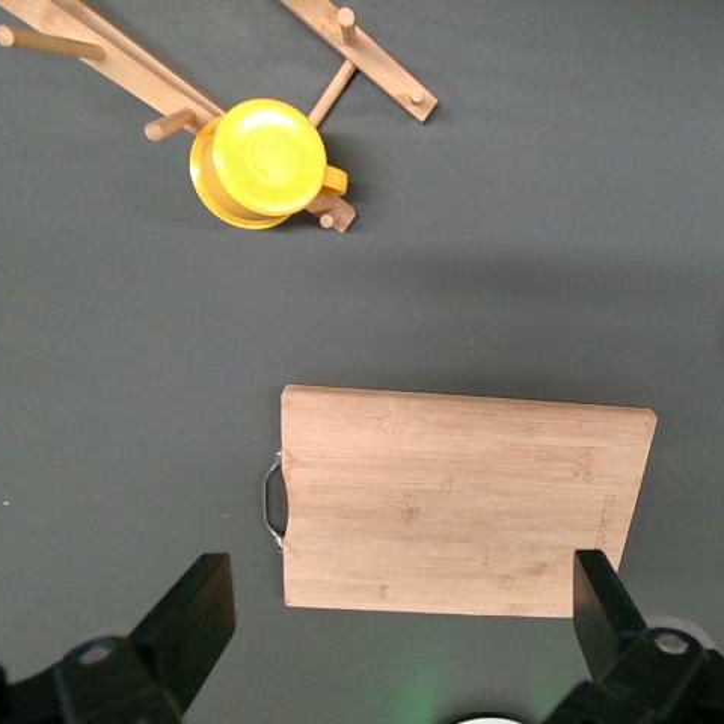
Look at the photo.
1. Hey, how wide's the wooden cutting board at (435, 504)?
about 32.4 centimeters
